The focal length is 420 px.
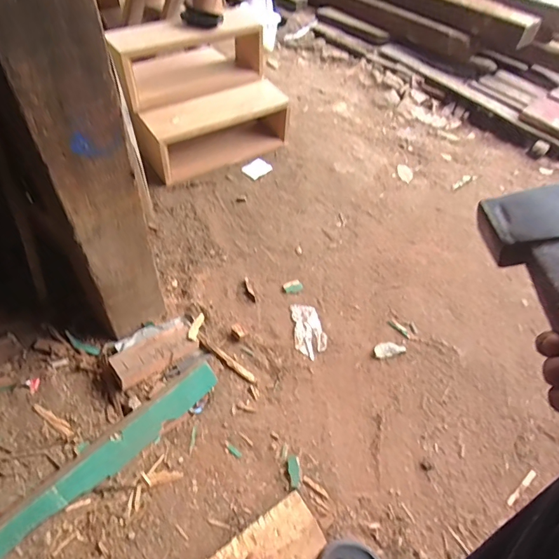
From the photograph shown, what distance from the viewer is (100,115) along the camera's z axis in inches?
20.17

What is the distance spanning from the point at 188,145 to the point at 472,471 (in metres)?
1.010

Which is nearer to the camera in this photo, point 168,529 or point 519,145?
point 168,529

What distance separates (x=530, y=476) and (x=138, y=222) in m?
0.785

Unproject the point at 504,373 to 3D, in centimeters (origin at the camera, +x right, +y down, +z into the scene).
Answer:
(45.6, 19.0, 84.9)

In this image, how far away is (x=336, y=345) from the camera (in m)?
0.871

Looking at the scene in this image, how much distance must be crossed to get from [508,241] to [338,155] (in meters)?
1.022

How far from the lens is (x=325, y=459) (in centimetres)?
71.5

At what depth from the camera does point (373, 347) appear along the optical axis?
873 millimetres

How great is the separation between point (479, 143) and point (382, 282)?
31.69 inches

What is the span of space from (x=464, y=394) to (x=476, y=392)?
2.6cm

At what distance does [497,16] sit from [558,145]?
22.49 inches

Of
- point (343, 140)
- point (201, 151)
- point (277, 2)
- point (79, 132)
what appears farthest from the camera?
point (277, 2)

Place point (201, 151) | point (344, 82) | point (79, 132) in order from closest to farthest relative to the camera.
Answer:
1. point (79, 132)
2. point (201, 151)
3. point (344, 82)

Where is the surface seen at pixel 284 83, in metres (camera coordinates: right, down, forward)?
(0.018, -0.746, 1.594)

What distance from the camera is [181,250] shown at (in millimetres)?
1024

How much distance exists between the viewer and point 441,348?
2.875ft

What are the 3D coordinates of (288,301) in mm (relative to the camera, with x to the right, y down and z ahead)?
(21, 49, 939)

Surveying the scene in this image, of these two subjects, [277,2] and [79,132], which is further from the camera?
[277,2]

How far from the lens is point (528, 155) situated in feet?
4.512

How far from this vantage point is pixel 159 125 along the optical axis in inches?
42.34

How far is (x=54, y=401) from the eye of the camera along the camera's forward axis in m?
0.737

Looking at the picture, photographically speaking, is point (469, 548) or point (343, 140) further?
point (343, 140)
